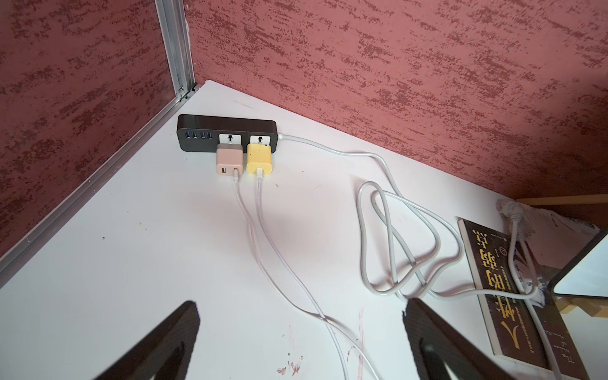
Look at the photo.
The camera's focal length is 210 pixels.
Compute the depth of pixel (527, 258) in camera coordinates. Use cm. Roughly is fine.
Looks like 38 cm.
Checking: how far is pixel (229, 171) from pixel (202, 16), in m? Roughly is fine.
Straight line: 0.29 m.
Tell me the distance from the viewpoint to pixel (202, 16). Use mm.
It's roughly 397 mm from the lens.
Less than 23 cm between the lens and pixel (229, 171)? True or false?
False.
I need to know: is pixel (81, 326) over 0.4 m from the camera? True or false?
False.
